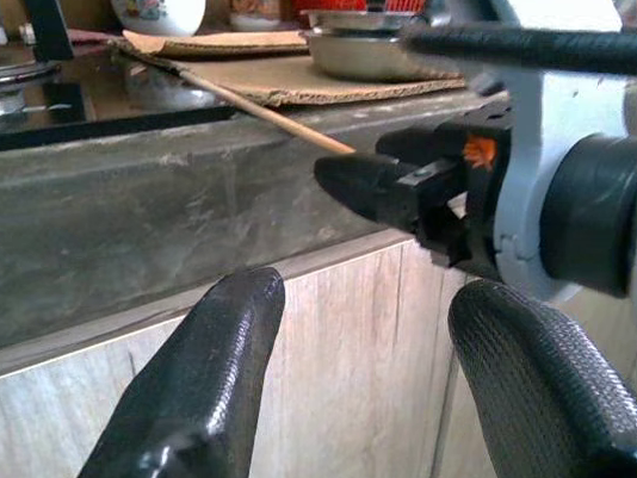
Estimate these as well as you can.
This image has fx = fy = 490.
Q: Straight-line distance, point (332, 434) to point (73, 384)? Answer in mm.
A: 217 millimetres
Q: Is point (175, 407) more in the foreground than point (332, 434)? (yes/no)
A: yes
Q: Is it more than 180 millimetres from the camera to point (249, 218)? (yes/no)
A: yes
